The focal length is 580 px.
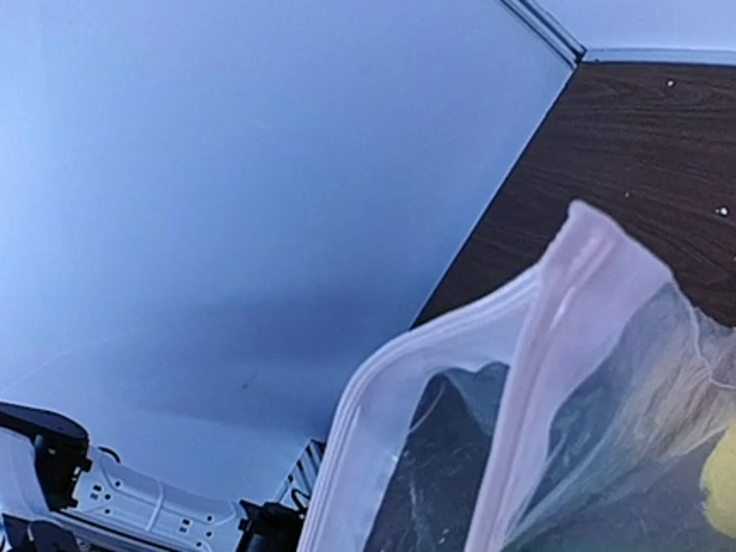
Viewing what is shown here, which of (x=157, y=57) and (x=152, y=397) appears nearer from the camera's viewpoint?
(x=157, y=57)

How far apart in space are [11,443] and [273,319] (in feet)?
1.324

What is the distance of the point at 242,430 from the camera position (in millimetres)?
822

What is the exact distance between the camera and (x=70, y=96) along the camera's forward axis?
63.2 centimetres

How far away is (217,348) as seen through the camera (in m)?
0.778

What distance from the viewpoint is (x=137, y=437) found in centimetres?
77.4

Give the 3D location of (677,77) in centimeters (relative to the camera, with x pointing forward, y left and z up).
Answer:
(57.4, -34.9, 23.6)

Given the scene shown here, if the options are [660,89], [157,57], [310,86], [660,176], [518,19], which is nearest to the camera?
[660,176]

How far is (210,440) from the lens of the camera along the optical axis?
81.1cm

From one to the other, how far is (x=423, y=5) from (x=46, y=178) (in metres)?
0.539

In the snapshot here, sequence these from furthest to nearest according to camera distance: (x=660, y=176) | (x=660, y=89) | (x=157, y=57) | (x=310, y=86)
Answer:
(x=310, y=86) > (x=157, y=57) > (x=660, y=89) > (x=660, y=176)

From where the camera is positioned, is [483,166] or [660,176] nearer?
[660,176]

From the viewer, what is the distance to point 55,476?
0.505m

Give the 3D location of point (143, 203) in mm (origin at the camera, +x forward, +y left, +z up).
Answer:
(697, 285, 94)

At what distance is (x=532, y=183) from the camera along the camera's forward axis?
717 millimetres

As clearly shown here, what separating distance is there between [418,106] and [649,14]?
330mm

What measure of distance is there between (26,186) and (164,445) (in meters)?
0.411

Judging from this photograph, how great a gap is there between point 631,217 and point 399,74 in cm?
37.1

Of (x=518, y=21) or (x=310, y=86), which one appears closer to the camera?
(x=310, y=86)

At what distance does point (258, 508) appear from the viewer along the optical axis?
24.42 inches

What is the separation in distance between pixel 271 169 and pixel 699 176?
0.507m

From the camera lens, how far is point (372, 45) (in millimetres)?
728

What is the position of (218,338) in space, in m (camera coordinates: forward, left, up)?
(0.775, 0.205, -0.083)
